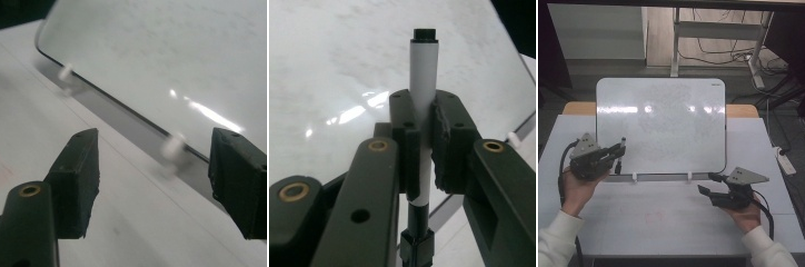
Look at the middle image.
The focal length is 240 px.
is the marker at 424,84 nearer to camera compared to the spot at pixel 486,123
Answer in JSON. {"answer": true}
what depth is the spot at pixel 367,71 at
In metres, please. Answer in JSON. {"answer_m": 0.229}
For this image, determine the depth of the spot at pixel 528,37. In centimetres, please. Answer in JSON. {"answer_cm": 66.4}
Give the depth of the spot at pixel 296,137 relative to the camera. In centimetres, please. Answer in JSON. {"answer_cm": 18.6}
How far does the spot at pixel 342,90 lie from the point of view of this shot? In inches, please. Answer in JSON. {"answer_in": 8.4}
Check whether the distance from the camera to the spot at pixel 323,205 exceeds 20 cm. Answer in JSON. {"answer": false}
